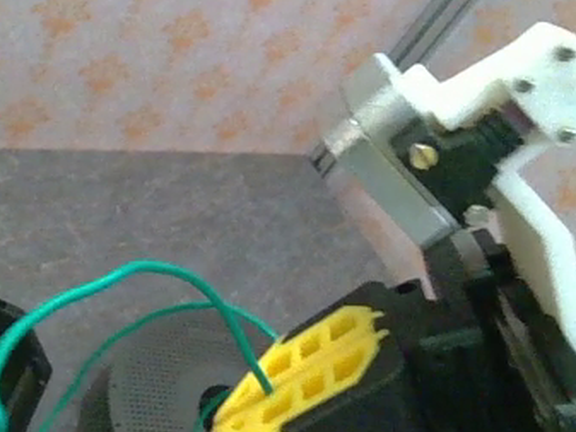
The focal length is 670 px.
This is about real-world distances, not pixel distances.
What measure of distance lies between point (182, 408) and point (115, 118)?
36.4 centimetres

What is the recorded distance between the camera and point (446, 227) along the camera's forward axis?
0.535 ft

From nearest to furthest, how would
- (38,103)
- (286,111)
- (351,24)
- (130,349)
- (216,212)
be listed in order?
(130,349) < (38,103) < (216,212) < (351,24) < (286,111)

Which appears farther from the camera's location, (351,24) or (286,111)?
(286,111)

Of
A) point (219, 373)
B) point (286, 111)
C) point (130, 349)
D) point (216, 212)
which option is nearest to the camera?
point (130, 349)

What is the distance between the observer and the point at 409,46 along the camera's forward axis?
911mm

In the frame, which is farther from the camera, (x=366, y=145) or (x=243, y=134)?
(x=243, y=134)

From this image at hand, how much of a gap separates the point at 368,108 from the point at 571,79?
1.64 inches

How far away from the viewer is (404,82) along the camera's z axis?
0.164 meters

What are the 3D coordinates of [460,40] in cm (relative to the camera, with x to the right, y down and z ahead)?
(21.3, -22.2, 89.3)

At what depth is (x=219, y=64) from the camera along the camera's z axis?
0.757 meters

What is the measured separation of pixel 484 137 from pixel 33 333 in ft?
1.266

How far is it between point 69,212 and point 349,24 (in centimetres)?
41.2

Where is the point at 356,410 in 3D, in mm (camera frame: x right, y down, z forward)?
(17, 50, 175)

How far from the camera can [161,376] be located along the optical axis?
1.621 feet

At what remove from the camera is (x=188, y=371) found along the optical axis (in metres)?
0.512

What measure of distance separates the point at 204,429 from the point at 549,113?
0.395m

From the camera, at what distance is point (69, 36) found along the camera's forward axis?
23.86 inches

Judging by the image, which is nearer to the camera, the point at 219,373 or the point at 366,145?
the point at 366,145

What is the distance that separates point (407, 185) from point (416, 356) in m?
0.047

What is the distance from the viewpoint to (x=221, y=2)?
0.685 metres

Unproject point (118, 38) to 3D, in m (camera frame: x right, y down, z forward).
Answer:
(-0.165, -0.174, 0.643)

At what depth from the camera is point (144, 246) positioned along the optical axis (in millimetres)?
676
